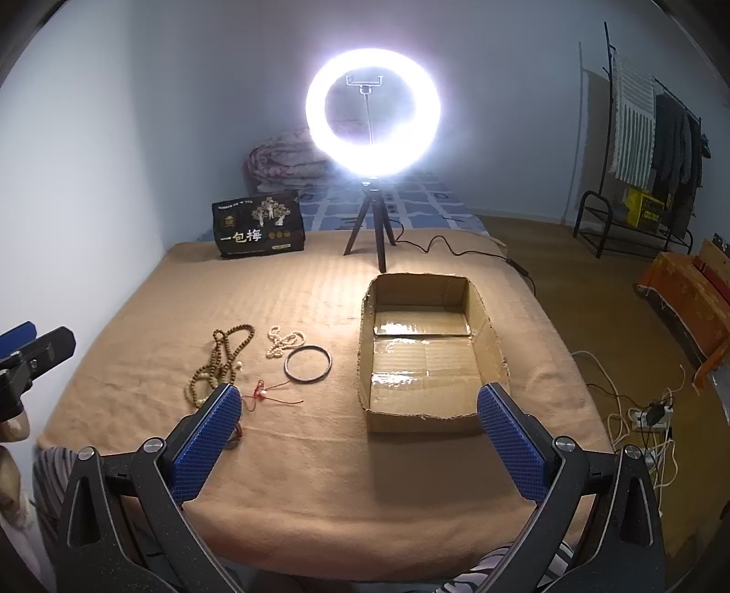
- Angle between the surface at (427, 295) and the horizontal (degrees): 81
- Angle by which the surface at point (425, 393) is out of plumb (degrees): 89
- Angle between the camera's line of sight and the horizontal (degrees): 36
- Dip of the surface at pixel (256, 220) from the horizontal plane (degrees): 75
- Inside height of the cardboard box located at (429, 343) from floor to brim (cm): 6
